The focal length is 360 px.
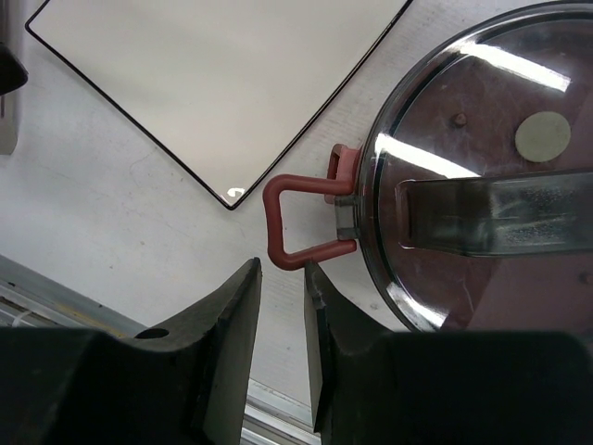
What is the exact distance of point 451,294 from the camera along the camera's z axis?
144 millimetres

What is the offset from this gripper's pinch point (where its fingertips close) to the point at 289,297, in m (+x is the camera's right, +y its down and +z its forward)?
(0.000, 0.041, 0.156)

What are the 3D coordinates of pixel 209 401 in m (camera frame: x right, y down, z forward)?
(-0.017, 0.034, 0.070)

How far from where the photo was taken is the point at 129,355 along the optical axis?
1.64 inches

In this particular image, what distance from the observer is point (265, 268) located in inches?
11.99

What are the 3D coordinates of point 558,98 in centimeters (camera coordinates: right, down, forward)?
(10.4, -5.1, 14.3)

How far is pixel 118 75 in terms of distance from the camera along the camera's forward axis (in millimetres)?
293

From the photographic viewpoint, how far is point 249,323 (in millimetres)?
125

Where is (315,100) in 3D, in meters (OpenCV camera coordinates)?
(0.014, -0.099, 0.281)

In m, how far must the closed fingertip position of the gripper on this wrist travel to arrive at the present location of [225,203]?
0.149

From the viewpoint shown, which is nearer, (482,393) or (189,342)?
(482,393)

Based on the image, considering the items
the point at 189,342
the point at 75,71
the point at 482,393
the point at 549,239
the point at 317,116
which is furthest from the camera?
the point at 75,71

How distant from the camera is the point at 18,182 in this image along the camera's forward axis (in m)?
0.318

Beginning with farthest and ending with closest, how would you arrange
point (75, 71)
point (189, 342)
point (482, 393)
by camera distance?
point (75, 71) → point (189, 342) → point (482, 393)

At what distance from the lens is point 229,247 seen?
305 millimetres

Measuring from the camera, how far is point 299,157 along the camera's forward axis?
0.951 ft

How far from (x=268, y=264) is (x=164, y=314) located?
0.105 meters

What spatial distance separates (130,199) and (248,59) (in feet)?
0.501

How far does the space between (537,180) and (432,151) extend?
0.047 meters

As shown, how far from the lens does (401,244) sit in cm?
14.1

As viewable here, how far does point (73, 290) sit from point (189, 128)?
183 millimetres

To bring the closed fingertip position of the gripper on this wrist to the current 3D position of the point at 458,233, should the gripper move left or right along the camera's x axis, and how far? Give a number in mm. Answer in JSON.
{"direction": "right", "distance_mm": 58}

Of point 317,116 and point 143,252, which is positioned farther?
point 143,252

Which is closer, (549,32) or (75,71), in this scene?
(549,32)

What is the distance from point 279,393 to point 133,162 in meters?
0.236

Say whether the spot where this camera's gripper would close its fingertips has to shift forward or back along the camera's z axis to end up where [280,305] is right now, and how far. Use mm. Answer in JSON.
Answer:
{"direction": "forward", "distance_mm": 158}
